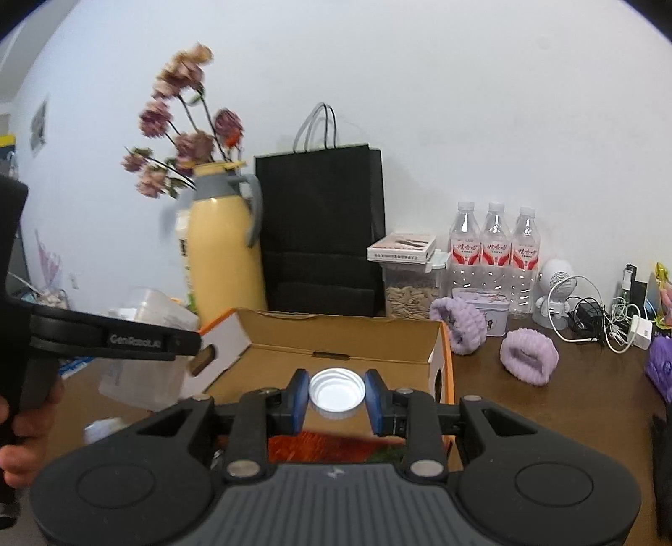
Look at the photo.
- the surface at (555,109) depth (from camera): 0.419 meters
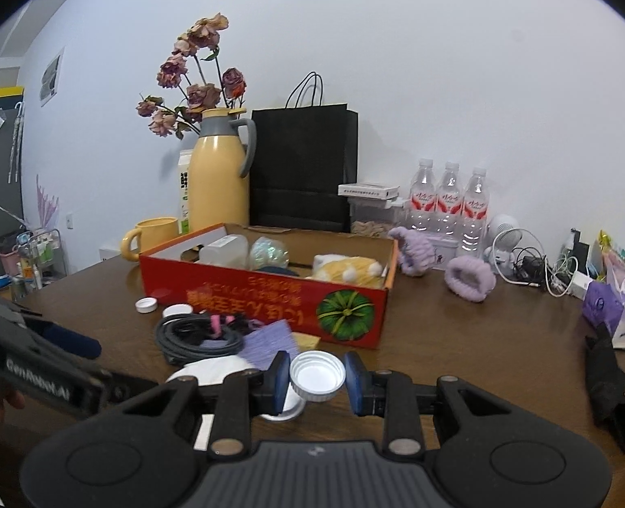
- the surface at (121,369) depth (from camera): 0.241 meters
